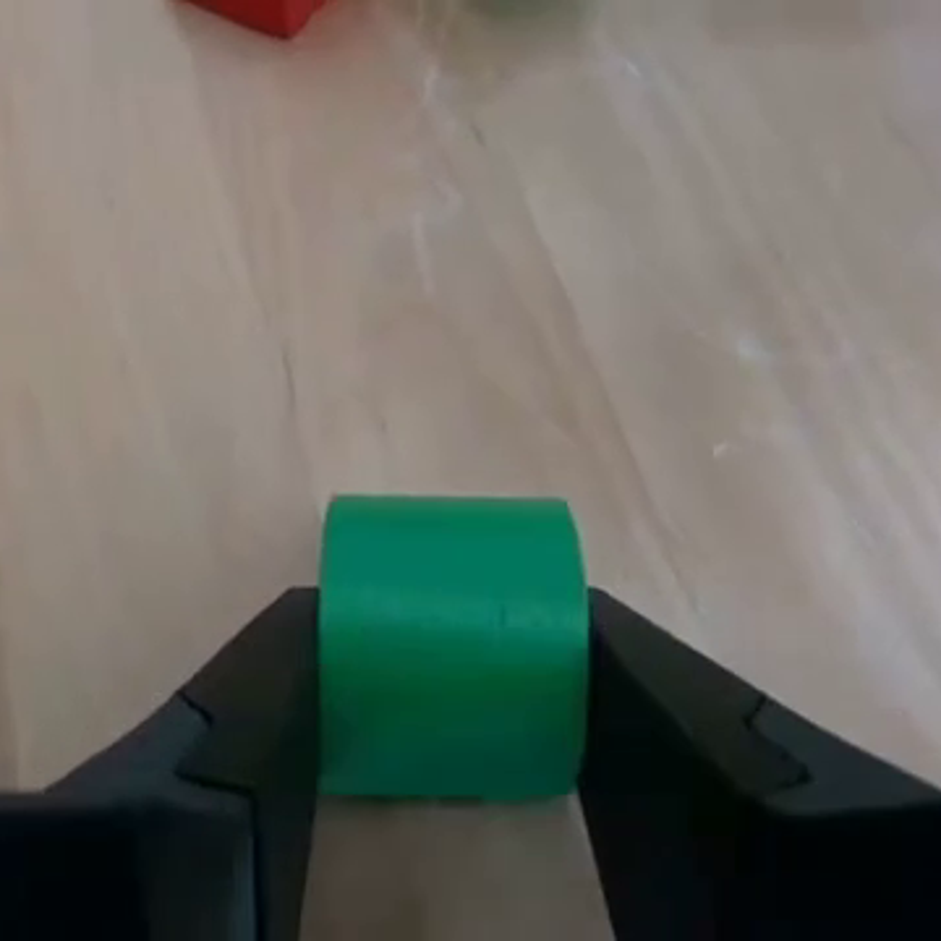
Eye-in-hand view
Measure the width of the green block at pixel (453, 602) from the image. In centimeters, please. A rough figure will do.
About 3 cm

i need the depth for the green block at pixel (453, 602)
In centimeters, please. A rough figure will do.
About 9 cm

